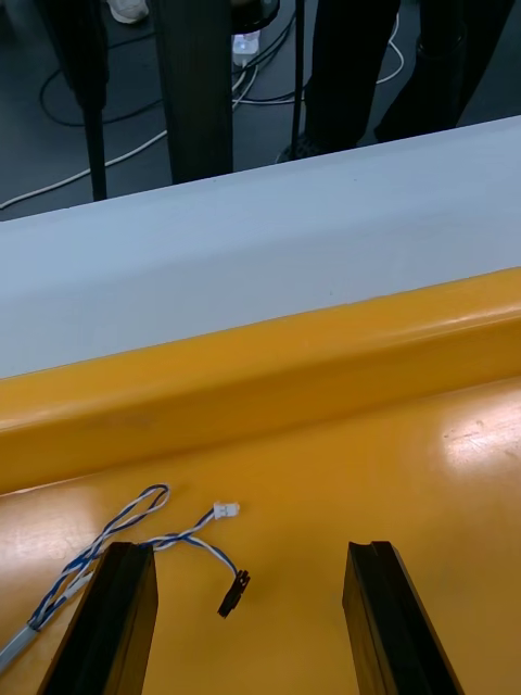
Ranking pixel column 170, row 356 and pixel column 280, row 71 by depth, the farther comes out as pixel column 280, row 71.
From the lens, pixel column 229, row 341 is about 11 centimetres away.
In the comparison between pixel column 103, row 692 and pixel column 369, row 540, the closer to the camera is pixel column 103, row 692.
